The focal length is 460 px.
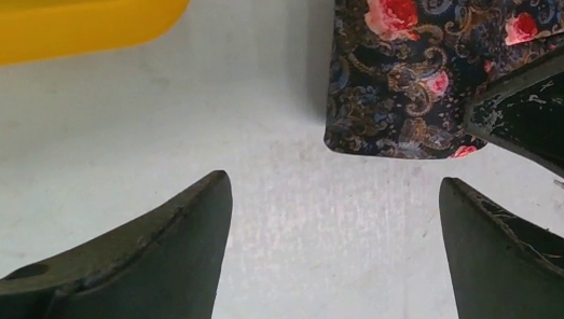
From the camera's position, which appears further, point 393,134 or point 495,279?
point 393,134

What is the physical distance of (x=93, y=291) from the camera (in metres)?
0.073

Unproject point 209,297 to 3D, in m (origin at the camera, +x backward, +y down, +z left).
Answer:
(-0.136, 0.039, 0.020)

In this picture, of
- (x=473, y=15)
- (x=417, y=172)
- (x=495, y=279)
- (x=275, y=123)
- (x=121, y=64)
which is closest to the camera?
(x=495, y=279)

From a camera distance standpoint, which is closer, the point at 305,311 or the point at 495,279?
the point at 495,279

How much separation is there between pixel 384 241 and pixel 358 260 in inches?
0.63

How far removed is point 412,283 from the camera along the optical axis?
244mm

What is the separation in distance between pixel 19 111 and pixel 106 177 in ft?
0.120

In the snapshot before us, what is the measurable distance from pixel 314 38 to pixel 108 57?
8.0cm

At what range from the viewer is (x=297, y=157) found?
206mm

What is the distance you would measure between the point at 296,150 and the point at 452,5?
0.089 m

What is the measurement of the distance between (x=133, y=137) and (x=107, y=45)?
0.072 m

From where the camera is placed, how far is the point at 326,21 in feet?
0.632

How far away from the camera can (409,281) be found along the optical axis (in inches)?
9.56

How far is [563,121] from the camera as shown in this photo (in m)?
0.133

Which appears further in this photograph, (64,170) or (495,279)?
(64,170)

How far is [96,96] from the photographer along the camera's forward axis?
0.581ft

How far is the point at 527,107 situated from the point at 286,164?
102 millimetres

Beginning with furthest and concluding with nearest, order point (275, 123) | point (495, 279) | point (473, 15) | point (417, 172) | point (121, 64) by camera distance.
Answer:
point (417, 172)
point (275, 123)
point (121, 64)
point (473, 15)
point (495, 279)

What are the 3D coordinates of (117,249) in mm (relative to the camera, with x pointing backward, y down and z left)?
(-92, 17, 30)

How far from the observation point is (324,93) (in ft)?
0.660

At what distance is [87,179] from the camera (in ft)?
0.604

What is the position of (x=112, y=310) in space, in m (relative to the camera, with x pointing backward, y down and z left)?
(-0.080, 0.024, 0.027)
